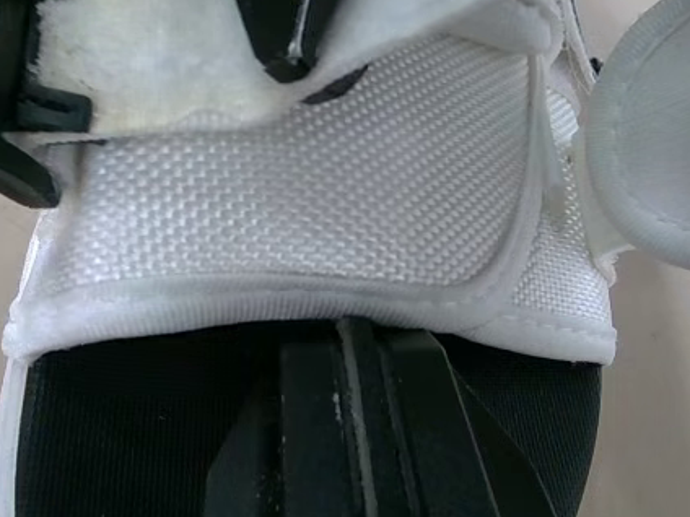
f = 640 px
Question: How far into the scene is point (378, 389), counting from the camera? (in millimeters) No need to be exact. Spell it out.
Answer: Seventy millimetres.

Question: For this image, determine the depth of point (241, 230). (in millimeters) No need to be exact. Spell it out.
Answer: Seventy-six millimetres.

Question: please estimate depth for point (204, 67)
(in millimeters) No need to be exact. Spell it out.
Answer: Seventy-one millimetres.

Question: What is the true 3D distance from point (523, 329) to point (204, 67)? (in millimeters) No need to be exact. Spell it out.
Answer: Sixty-three millimetres.

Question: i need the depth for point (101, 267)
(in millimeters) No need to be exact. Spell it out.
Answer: Seventy-three millimetres.

